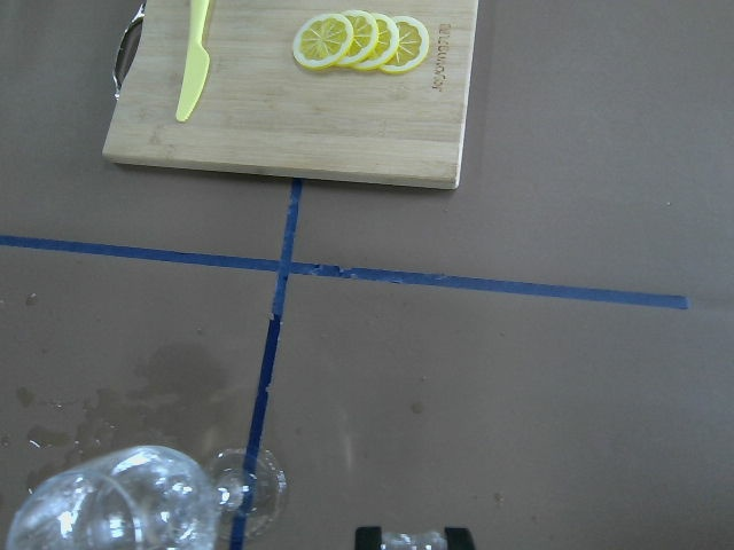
lens-to-spot at pixel (319,65) distance (mm): 480
the spot at pixel (44,402) z distance from camera (mm): 454
deeper of the spot at pixel (594,205) and the spot at pixel (120,182): spot at pixel (120,182)
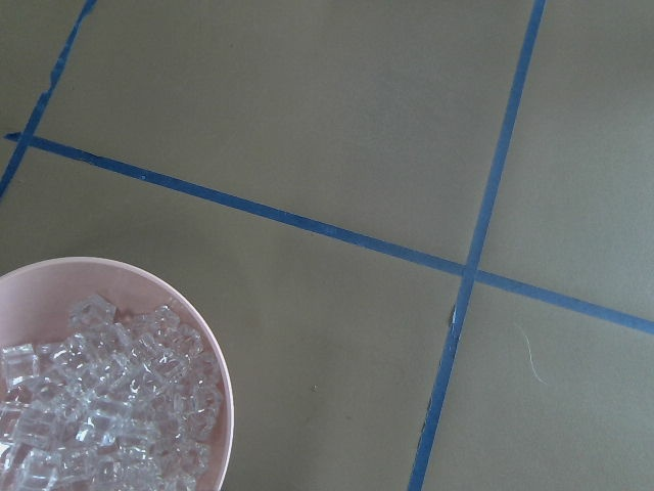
lens-to-spot at pixel (602,341) distance (mm): 379
the spot at pixel (292,418) z distance from camera (mm): 367
deeper of the spot at pixel (337,154) and the spot at pixel (72,291): spot at pixel (337,154)
